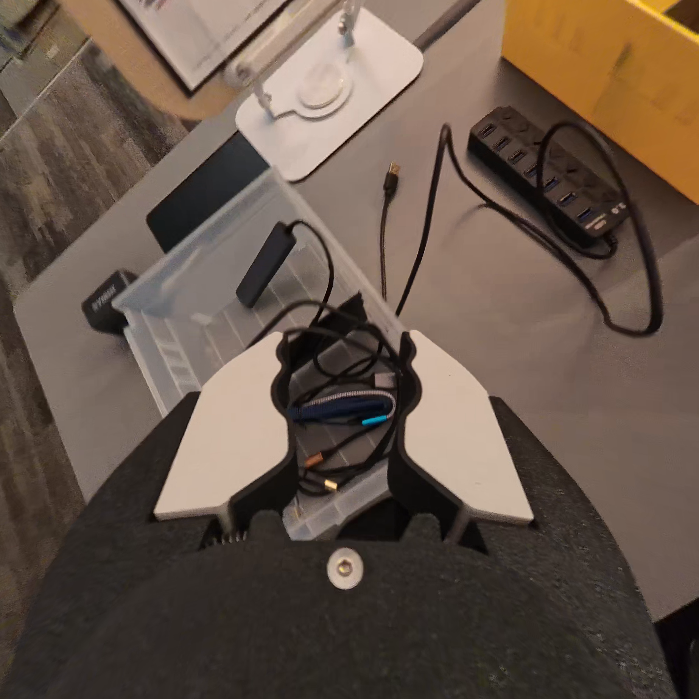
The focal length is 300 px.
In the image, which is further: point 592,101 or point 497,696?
point 592,101

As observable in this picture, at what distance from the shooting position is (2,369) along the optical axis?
5.095ft

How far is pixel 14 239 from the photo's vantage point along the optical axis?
67.01 inches

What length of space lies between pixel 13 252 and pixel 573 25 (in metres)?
2.498

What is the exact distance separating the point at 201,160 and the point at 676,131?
0.529 meters

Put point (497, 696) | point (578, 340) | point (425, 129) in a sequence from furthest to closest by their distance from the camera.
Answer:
point (425, 129) → point (578, 340) → point (497, 696)

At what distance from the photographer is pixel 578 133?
0.320 metres

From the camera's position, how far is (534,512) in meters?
0.061

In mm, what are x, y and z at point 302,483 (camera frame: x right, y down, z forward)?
(-51, 146, 326)

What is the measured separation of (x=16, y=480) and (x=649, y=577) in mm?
2171

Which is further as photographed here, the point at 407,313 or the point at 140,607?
the point at 407,313

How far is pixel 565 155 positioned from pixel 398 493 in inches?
14.66

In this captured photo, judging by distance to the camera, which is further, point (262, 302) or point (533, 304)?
point (262, 302)

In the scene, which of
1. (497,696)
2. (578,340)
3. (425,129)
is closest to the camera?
(497,696)

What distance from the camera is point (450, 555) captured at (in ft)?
0.165

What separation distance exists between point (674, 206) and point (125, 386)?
0.643 metres

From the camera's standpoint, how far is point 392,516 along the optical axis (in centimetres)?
28.6

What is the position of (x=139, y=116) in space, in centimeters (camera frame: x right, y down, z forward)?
(-108.0, -119.0, 159.2)

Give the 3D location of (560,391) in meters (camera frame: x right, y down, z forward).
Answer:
(0.198, 0.040, 0.285)

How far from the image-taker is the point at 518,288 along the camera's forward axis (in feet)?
1.016

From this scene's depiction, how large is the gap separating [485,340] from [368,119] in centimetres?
30.6

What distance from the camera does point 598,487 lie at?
0.264 metres

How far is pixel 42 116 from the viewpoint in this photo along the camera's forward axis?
1.824 meters
